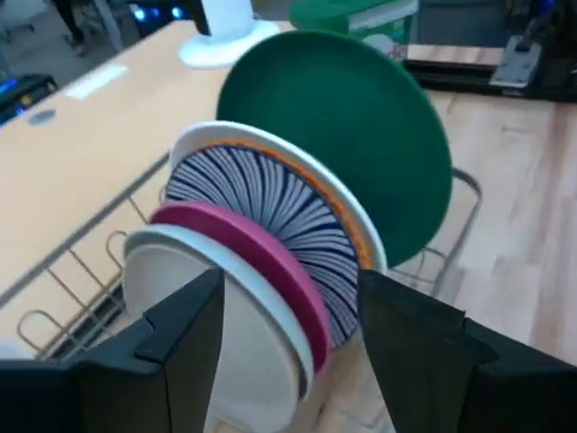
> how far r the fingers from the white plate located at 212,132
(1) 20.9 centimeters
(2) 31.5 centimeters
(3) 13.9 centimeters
(1)
